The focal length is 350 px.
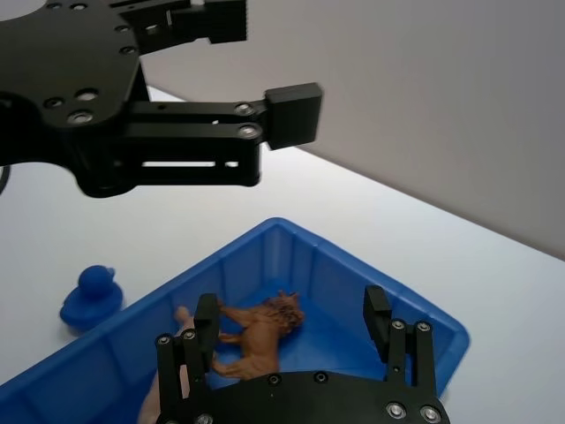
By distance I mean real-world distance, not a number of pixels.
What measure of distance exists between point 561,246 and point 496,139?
0.14m

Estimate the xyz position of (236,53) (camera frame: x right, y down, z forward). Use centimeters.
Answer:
(-7.5, -26.6, 57.9)

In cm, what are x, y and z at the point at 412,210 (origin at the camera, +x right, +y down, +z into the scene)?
(17.1, -0.2, 45.0)

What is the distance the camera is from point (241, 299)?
1.033ft

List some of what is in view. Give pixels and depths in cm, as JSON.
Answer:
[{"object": "brown doll", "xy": [260, 336], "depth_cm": 26.2}]

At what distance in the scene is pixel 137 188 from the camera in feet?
1.54

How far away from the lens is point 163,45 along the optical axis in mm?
166

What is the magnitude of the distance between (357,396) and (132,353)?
0.20 m

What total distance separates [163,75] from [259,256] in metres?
0.59

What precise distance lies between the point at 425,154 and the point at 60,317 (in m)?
0.43

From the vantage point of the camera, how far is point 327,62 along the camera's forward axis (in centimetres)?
48.3

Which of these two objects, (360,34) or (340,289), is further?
(360,34)

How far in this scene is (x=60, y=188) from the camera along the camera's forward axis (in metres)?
0.46

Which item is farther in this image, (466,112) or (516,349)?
(466,112)

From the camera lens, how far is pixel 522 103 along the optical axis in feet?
1.17

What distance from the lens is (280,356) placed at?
0.28 metres

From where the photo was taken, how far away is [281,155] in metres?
0.55

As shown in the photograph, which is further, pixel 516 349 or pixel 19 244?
pixel 19 244
